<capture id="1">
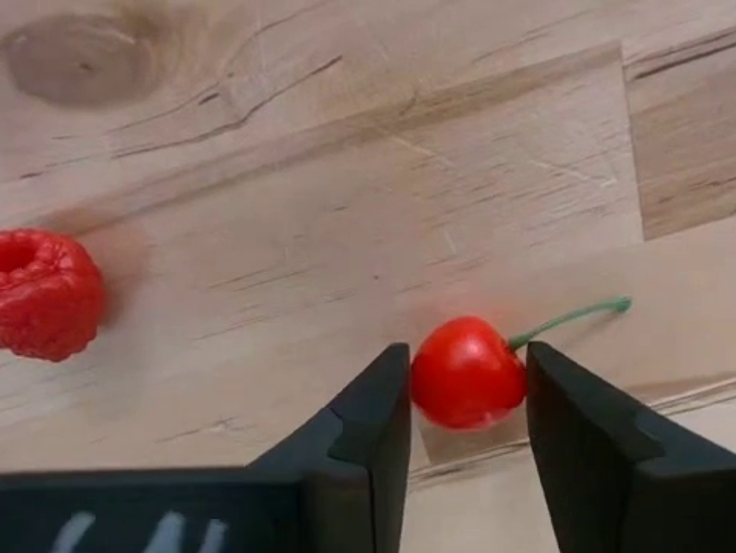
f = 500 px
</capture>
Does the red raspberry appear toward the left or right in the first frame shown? left
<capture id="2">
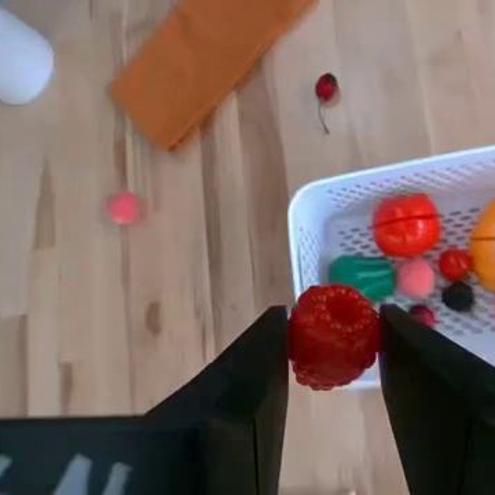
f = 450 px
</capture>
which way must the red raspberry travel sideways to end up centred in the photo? left
